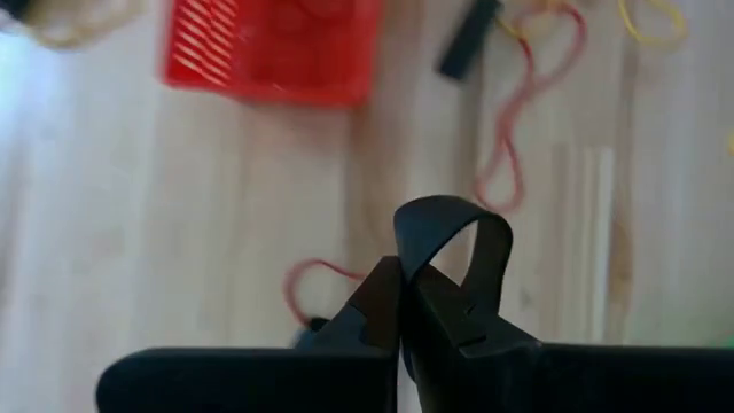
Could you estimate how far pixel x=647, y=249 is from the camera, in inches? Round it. approximately 9 inches
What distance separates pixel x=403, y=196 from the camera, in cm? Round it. approximately 25 centimetres
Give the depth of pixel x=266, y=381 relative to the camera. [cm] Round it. approximately 4 centimetres
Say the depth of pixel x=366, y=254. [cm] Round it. approximately 24 centimetres
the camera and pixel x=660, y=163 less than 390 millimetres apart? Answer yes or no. yes
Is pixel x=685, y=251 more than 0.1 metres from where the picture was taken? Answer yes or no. yes
